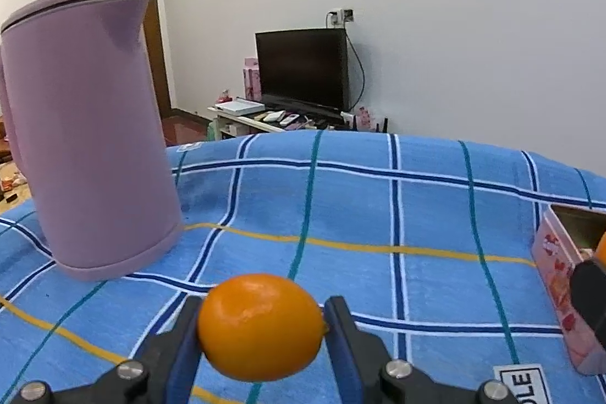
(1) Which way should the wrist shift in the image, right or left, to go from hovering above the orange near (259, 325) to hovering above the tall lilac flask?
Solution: left
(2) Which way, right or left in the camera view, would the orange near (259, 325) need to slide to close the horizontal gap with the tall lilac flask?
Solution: left
